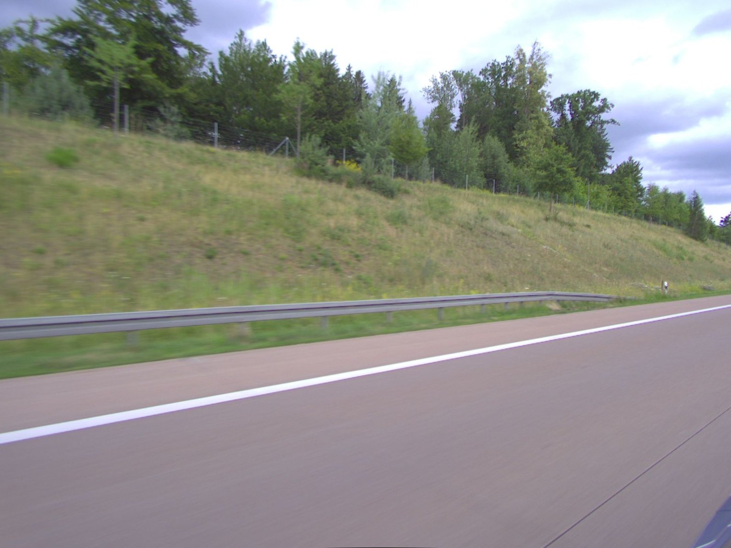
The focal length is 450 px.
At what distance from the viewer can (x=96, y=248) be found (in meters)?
13.6

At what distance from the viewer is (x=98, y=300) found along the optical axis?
11.5m

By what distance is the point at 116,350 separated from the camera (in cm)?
777

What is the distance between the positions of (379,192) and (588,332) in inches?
839

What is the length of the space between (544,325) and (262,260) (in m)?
9.77

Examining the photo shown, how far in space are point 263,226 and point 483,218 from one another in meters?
19.8

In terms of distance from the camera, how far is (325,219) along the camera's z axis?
2195 centimetres

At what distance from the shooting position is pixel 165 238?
1554 cm

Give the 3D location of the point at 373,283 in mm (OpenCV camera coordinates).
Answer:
(335, 341, 17428)

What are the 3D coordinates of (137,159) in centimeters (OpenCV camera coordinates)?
(-1020, -494, 2071)

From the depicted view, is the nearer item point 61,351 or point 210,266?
point 61,351

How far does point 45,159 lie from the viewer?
17.4 metres

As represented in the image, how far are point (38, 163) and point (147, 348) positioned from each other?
1327cm

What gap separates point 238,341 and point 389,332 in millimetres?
3666

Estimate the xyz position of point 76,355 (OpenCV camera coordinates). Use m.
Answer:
(-4.60, 1.25, 7.43)

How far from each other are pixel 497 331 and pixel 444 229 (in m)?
17.8

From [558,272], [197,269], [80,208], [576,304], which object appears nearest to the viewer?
[197,269]

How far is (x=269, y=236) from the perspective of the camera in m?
18.4

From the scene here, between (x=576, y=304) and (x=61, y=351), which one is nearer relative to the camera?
(x=61, y=351)

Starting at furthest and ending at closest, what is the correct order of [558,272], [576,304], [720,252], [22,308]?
[720,252], [558,272], [576,304], [22,308]

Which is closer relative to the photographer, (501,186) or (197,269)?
(197,269)

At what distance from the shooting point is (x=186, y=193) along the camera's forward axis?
19016 millimetres

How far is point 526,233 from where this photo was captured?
113 feet
